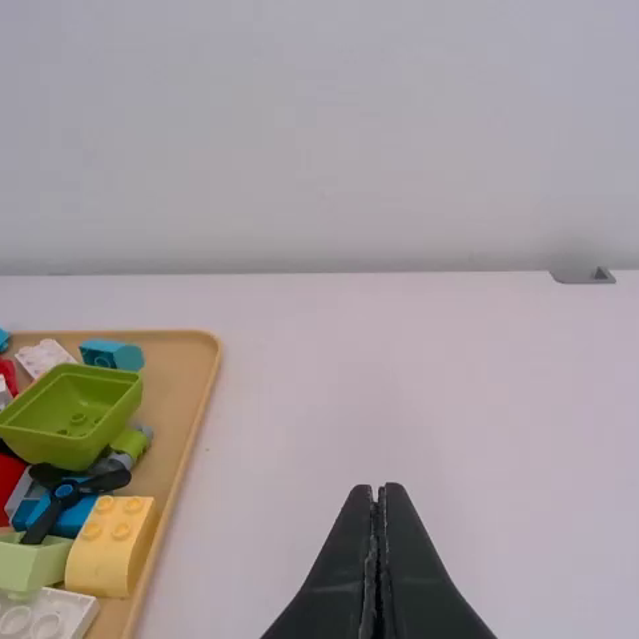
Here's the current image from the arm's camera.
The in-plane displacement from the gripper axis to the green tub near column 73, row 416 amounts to 19.4 cm left and 12.9 cm down.
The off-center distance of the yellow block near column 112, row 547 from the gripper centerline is 13.4 cm left.
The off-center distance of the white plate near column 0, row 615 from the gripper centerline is 17.3 cm left.
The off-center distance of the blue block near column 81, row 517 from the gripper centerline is 15.8 cm left.
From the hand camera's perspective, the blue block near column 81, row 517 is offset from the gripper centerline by 14.5 cm down.
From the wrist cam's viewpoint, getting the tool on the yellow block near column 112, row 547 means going down.
